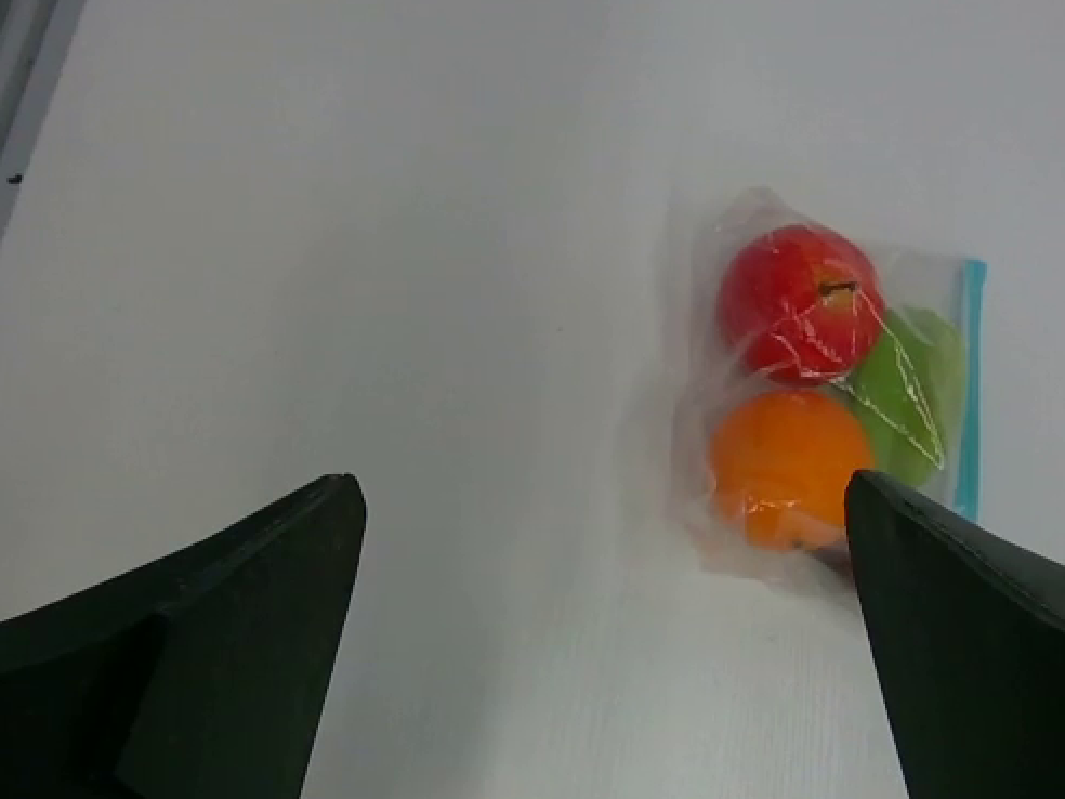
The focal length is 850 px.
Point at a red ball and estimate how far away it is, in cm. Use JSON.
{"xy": [797, 293], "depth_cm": 38.2}
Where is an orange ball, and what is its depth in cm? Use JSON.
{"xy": [789, 449], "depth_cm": 37.3}
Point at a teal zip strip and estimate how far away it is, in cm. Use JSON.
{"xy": [970, 278], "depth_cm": 48.1}
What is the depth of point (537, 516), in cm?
41.1
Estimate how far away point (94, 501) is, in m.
0.379
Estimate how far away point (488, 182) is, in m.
0.444
